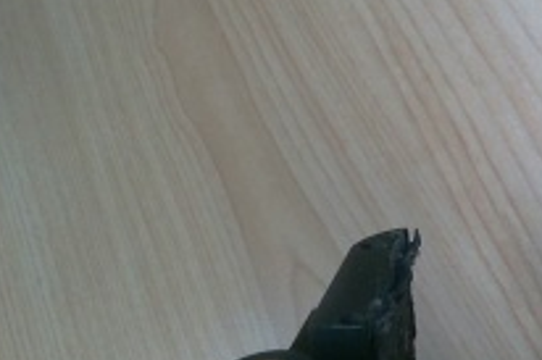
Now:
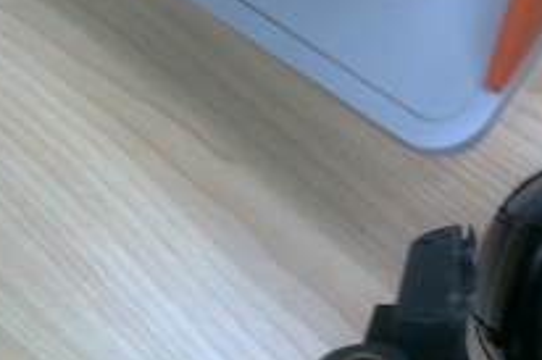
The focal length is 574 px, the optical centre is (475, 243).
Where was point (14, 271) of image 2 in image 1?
[345, 113]
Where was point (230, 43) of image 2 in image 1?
out of view
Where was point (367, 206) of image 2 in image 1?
out of view
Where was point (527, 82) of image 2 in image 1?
out of view
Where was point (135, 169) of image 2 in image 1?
out of view
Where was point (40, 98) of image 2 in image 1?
out of view
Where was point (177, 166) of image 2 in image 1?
out of view
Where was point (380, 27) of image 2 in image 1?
out of view
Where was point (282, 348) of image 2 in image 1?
out of view
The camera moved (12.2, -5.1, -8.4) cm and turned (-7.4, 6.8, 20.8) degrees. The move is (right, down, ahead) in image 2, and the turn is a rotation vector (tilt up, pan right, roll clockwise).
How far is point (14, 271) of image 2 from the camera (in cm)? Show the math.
Same point in image 1: (345, 113)
Lens distortion: small
Without the rotation = (345, 113) rotated by (7.4, -6.8, -20.8) degrees = (212, 100)
Disparity in x = 212 - 14 = 198 px
Pixels from centre = 212 - 475 = -263 px
Depth = (focal length * move right - pixels from centre * move ahead) / disparity = (574 * 12.2 - (-263) * (-8.4)) / 198 = (7002.8 - 2209.2) / 198 = 4793.6 / 198 = 24.2 cm
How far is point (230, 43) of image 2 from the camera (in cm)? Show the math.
Same point in image 1: out of view, so can't triangulate
Estimated depth ≈ 22.4 cm
